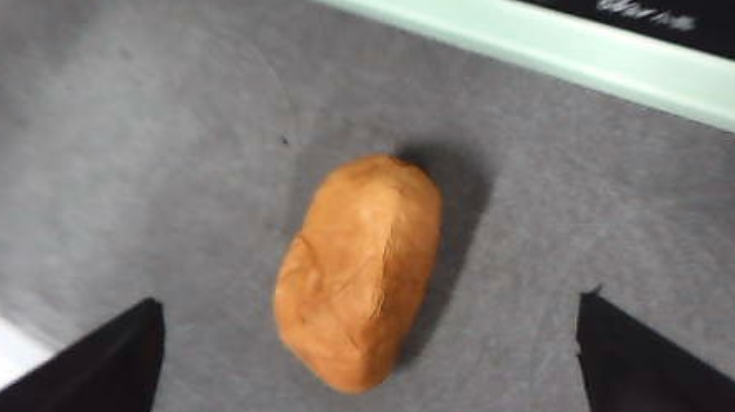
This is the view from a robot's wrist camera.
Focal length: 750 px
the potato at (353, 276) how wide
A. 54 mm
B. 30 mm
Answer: A.
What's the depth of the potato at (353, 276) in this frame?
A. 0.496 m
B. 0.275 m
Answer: B.
